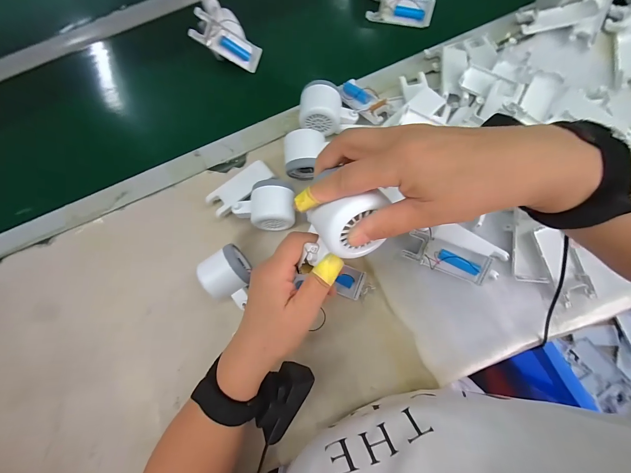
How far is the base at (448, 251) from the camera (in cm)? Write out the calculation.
Endpoints: (409, 233), (491, 265)
Physical size ≈ 11.4 cm
Size in the image = √((491 - 409)² + (265 - 233)²) = 88 px
Focal length ≈ 280 px
Distance = focal length · physical size / size in the image = 280 · 11.4 / 88 = 36.3 cm
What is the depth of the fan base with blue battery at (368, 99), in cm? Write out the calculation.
Endpoints: (342, 83), (387, 117)
Physical size ≈ 8.5 cm
Size in the image = √((387 - 342)² + (117 - 83)²) = 56 px
Distance = focal length · physical size / size in the image = 280 · 8.5 / 56 = 42.5 cm
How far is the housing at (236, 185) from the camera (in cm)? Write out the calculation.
Endpoints: (215, 214), (272, 172)
Physical size ≈ 10.5 cm
Size in the image = √((272 - 215)² + (214 - 172)²) = 71 px
Distance = focal length · physical size / size in the image = 280 · 10.5 / 71 = 41.4 cm
